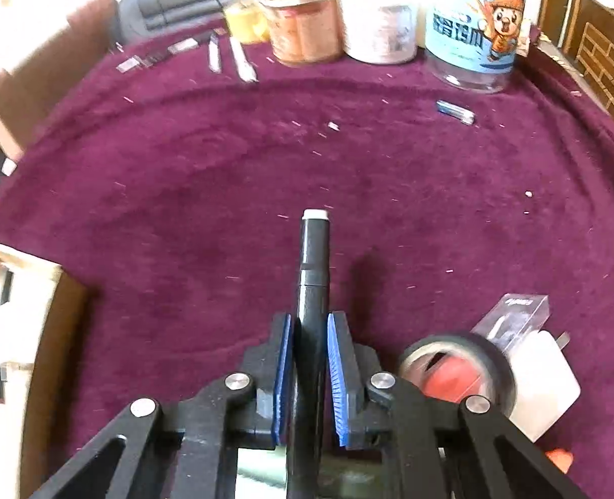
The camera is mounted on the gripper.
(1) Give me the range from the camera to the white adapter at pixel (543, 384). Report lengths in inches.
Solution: 4.4 inches
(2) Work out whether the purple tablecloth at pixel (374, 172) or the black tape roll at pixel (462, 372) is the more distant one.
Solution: The purple tablecloth
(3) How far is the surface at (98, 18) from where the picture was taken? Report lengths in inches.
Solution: 38.5 inches
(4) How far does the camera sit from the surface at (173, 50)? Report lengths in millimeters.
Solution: 415 millimeters
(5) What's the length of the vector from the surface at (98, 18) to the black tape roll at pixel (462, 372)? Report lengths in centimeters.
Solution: 188.1 centimeters
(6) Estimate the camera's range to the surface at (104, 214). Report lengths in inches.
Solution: 9.6 inches
